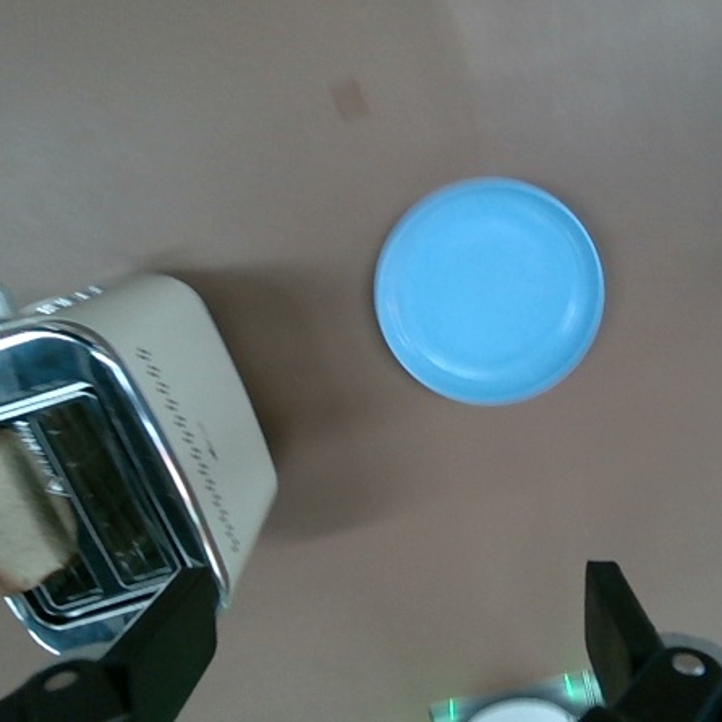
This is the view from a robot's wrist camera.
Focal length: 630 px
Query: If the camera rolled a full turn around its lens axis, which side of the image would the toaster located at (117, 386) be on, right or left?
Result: left
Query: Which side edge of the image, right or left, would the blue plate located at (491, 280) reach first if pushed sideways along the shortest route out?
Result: right
